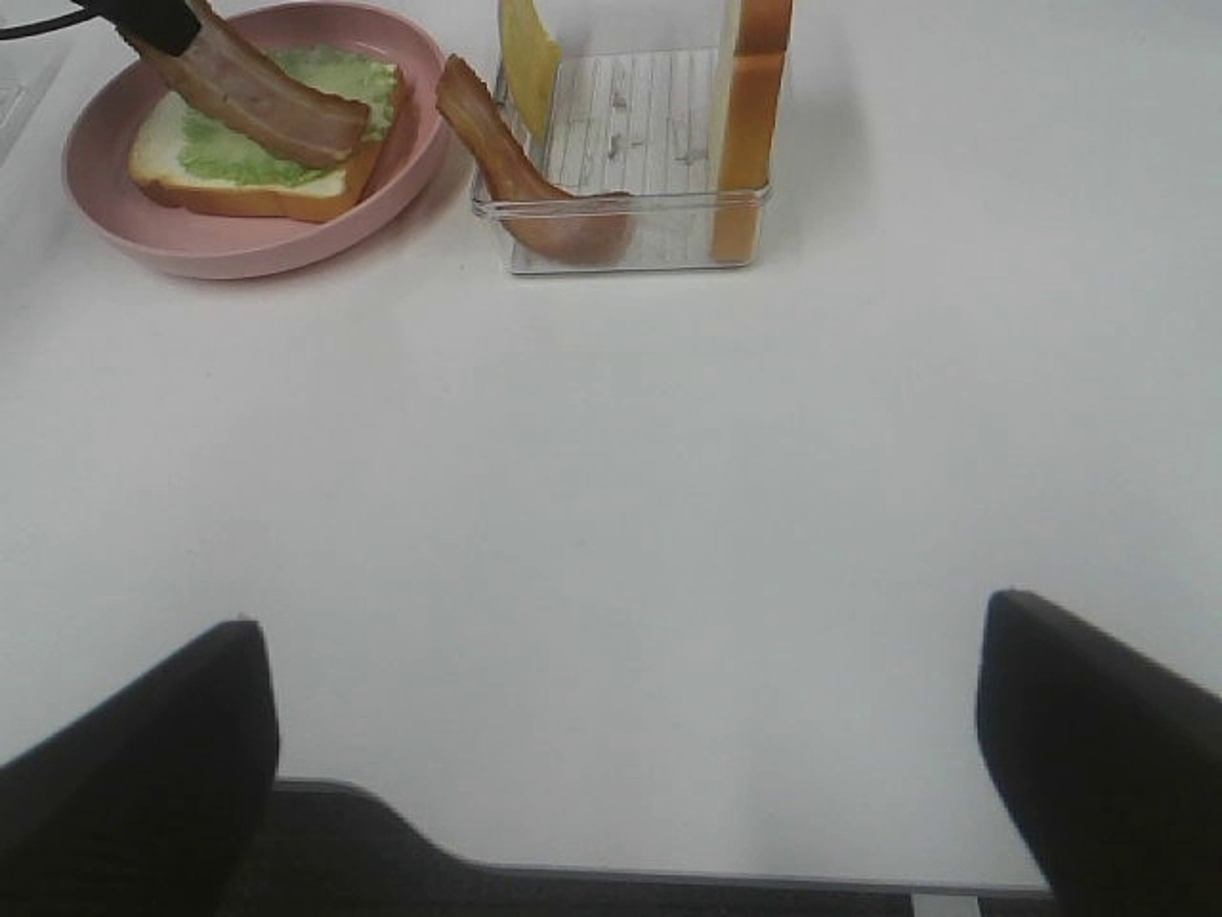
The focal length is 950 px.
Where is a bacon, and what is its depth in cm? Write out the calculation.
Location: (222, 75)
Edges: (218, 119), (261, 54)
Size in the image = sqrt((261 - 218)^2 + (119 - 54)^2) = 78 px
Actual size: about 3.8 cm
Depth = focal length * actual size / size in the image = 950 * 3.8 / 78 = 46.3 cm
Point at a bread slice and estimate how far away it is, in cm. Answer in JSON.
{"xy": [325, 195], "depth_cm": 46.7}
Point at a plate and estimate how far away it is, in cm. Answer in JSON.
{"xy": [184, 243], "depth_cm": 48.6}
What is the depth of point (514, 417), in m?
0.409
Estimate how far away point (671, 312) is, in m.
0.434
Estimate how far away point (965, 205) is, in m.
0.452
